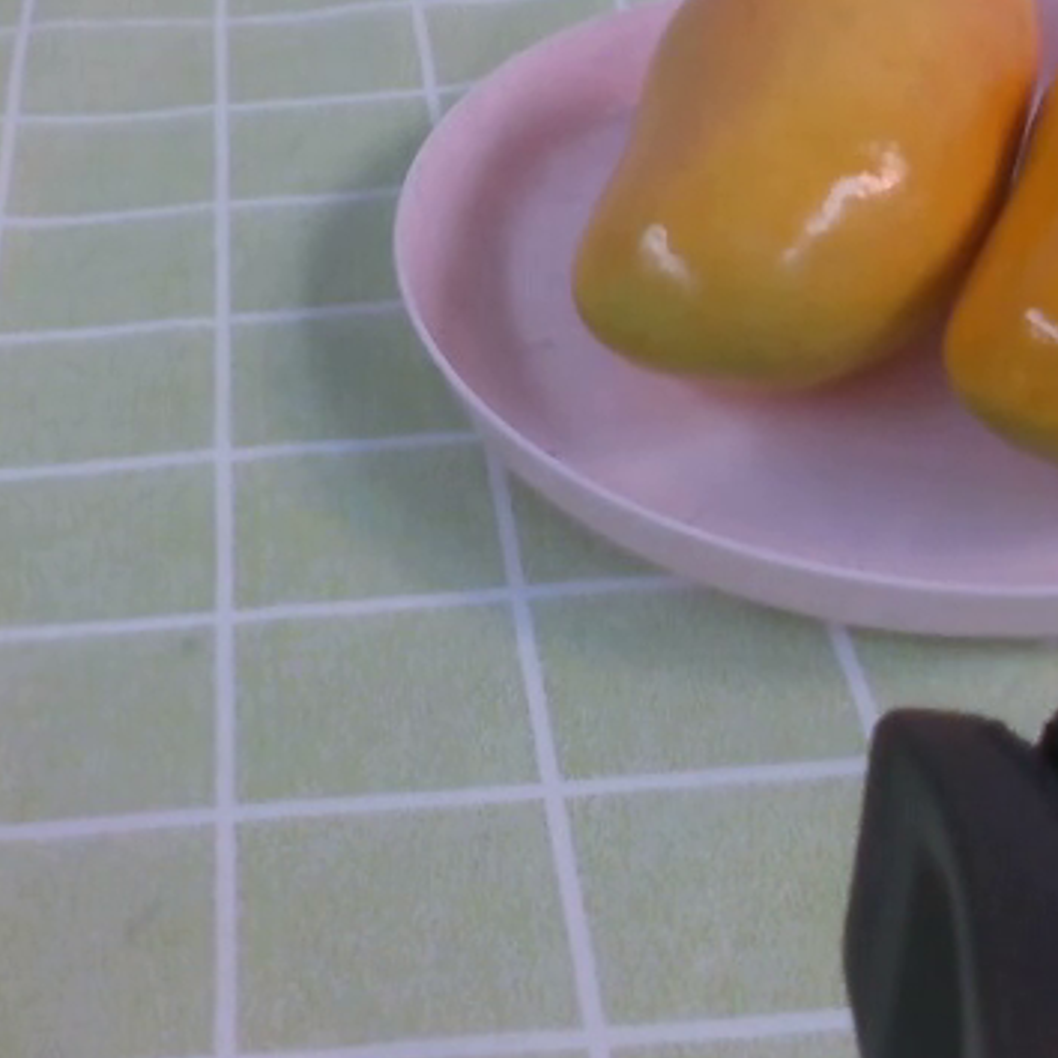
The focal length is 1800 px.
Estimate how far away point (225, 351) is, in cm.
34.1
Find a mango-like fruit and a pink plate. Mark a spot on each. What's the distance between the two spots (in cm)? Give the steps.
Mango-like fruit: pixel (799, 198), depth ≈ 28.4 cm
Pink plate: pixel (859, 506), depth ≈ 29.5 cm
Offset in the image plane ≈ 5.0 cm
Depth offset = 29.5 - 28.4 = 1.1 cm
Distance = √(offset in the image plane² + depth offset²) = √(5.0² + 1.1²) = 5.1 cm
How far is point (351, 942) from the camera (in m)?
0.24
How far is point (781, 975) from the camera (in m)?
0.23
